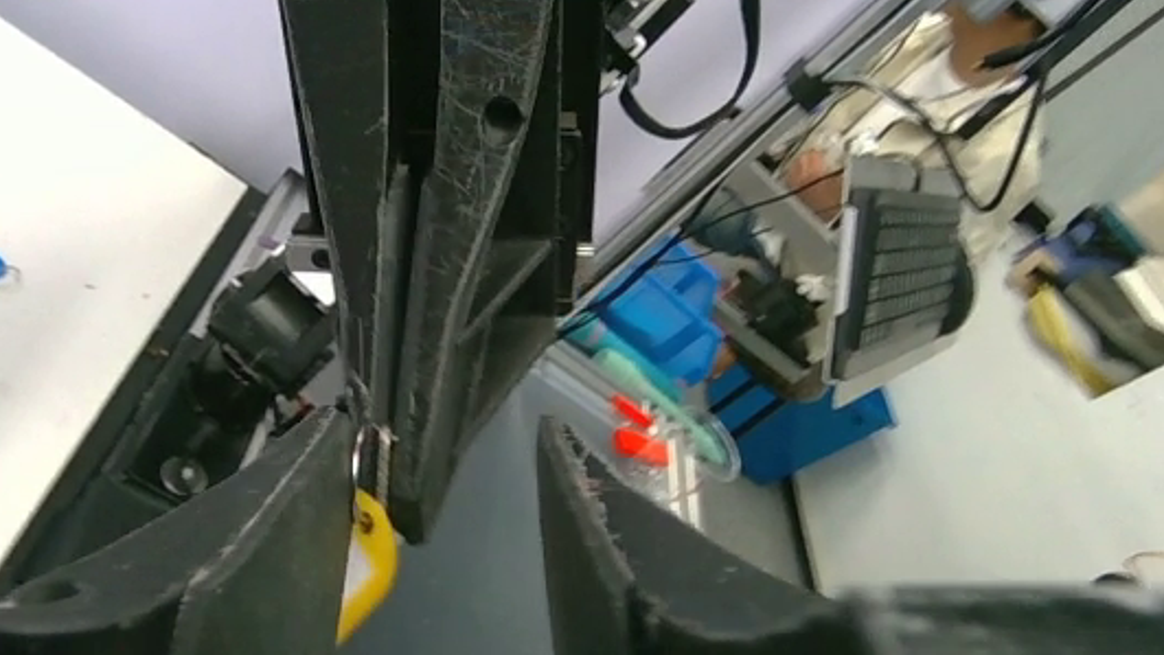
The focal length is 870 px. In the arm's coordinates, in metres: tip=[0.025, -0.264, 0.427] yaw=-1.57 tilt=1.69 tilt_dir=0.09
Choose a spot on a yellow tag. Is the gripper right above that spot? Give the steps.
Yellow tag: pixel (371, 570)
Going straight down, the gripper lands at: (416, 448)
Error right in the image ≈ 0.003 m
Error up in the image ≈ -0.017 m
Image right, in the arm's axes = (cos(yaw), sin(yaw)) = (cos(-1.57), sin(-1.57)) = (0.001, -1.000)
Image up, in the arm's axes = (-sin(yaw), cos(yaw)) = (1.000, 0.001)
Move = error right × image right + error up × image up = 0.003 × (0.001, -1.000) + (-0.017) × (1.000, 0.001) = (-0.017, -0.003) m
New position = tip + move = (0.025, -0.264) + (-0.017, -0.003) = (0.008, -0.267) m
Distance to move = √((-0.017)² + (-0.003)²) = 0.017 m
Lined up (within 0.02 m)? 0.017 < 0.02, so yes
